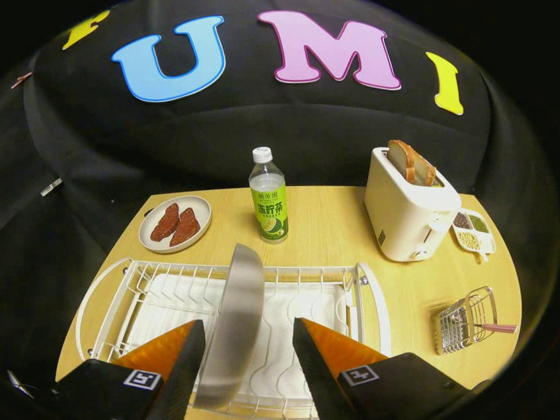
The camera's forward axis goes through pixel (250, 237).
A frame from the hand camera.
where is the white toaster relative to the camera? answer as x, y, z in m, using x right, y down, z forward.
Answer:
0.240, -0.047, 0.253
Along the camera axes (x right, y down, z forward), how far is the green label from the camera in each direction? Give signed values in m.
Answer:
0.030, -0.071, 0.350
